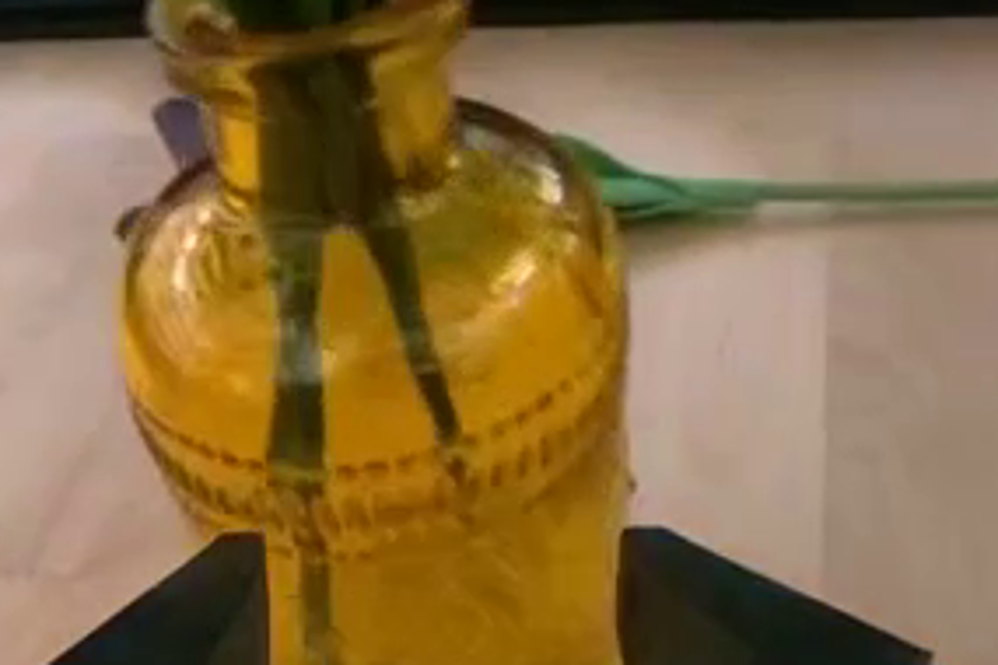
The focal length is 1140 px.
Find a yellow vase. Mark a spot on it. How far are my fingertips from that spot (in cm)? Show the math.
Where the fingertips would meet: at (436, 597), depth ≈ 11.0 cm
Yellow vase: at (372, 306), depth ≈ 12.2 cm
Forward = object depth - fingertip depth = 12.2 - 11.0 = 1.2 cm
Right of the fingertips ≈ -0.6 cm
Down from the fingertips ≈ -2.9 cm
Total distance = √(forward² + right² + down²) = √(1.2² + (-0.6)² + (-2.9)²) = 3.2 cm
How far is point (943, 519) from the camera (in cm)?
20.2
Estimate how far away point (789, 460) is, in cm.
21.8
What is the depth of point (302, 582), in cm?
14.1
